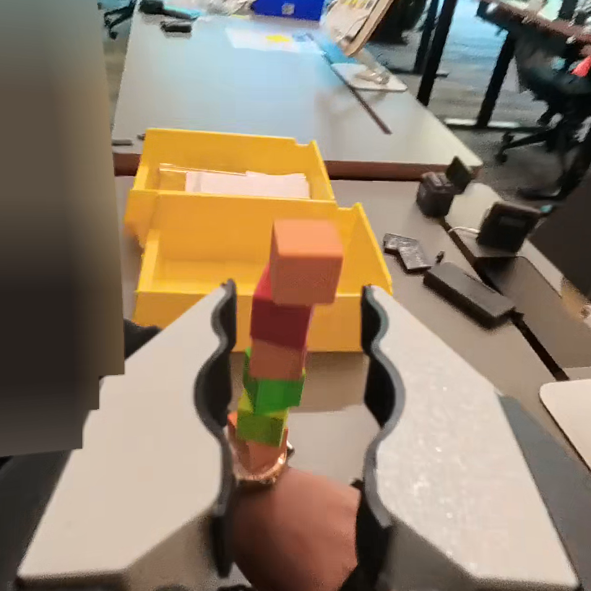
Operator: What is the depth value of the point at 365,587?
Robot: 0.25m.
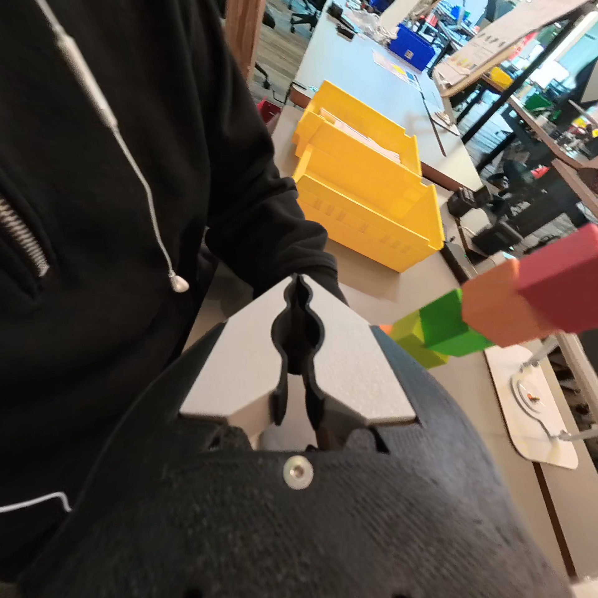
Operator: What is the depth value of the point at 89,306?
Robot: 0.17m.
